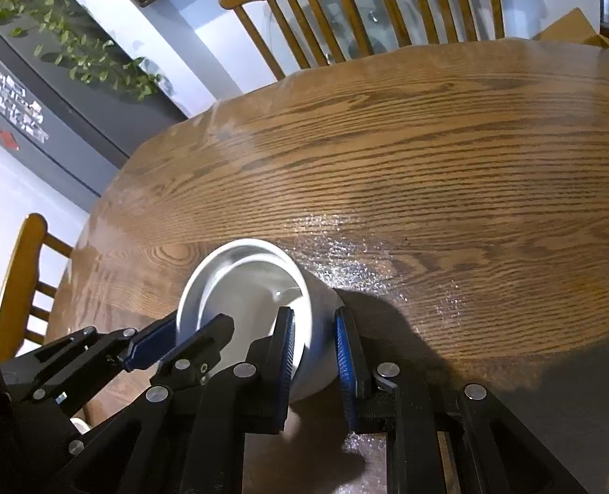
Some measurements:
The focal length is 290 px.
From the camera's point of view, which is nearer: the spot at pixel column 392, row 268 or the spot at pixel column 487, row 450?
The spot at pixel column 487, row 450

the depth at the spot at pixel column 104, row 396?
0.244 m

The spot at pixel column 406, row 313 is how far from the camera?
0.156 m

